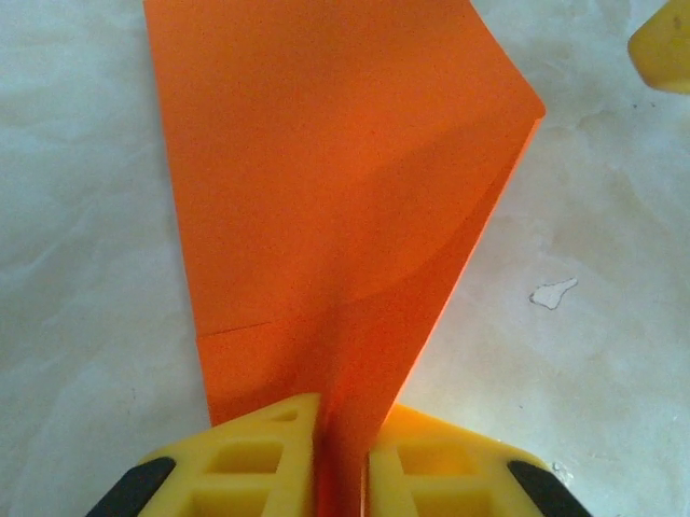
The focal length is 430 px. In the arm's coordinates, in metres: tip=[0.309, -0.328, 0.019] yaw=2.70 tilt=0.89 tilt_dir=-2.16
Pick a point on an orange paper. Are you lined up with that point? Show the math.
Orange paper: at (346, 137)
Spot straight below the gripper: (341, 416)
Error right in the picture ≈ 0.001 m
Error up in the picture ≈ 0.077 m
Picture right, in the arm's axes = (cos(yaw), sin(yaw)) = (cos(2.70), sin(2.70)) = (-0.904, 0.427)
Picture up, in the arm's axes = (-sin(yaw), cos(yaw)) = (-0.427, -0.904)
Move = error right × picture right + error up × picture up = 0.001 × (-0.904, 0.427) + 0.077 × (-0.427, -0.904) = (-0.034, -0.069) m
Goal = tip + move = (0.309, -0.328) + (-0.034, -0.069) = (0.275, -0.397) m
Length of the move = √((-0.034)² + (-0.069)²) = 0.077 m
Lined up (within 0.02 m)? 0.077 ≥ 0.02, so no
